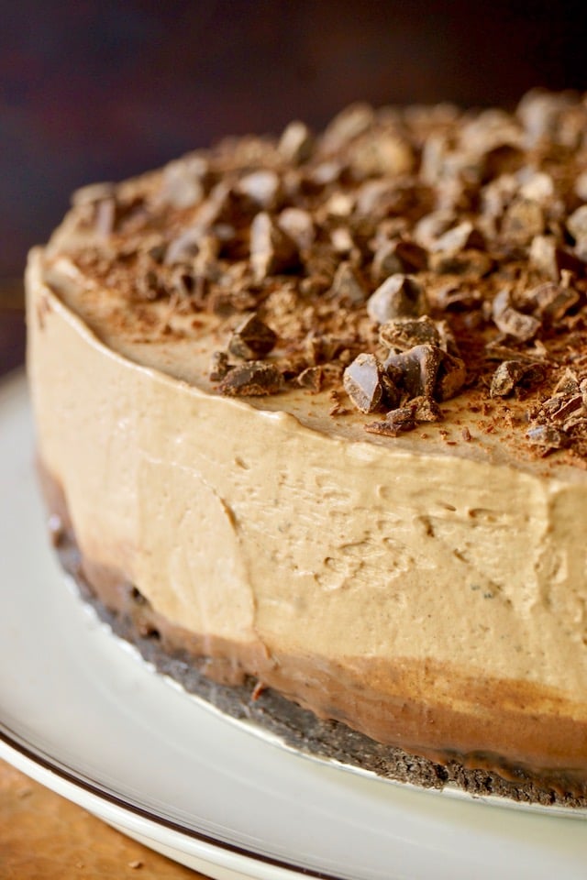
How far away from the viewer does the chocolate chunk located at <271, 247> sit? Tell me briefly.
Approximately 0.313 m.
How far away from the viewer does the surface at <399, 160> sit? Tell me briefly.
Approximately 0.371 m.
How far away from the viewer does the surface at <491, 269> sit? Tell me briefly.
Approximately 0.310 m.
How far away from the viewer does the surface at <450, 754> sit? Tell me briefly.
Approximately 0.270 m.
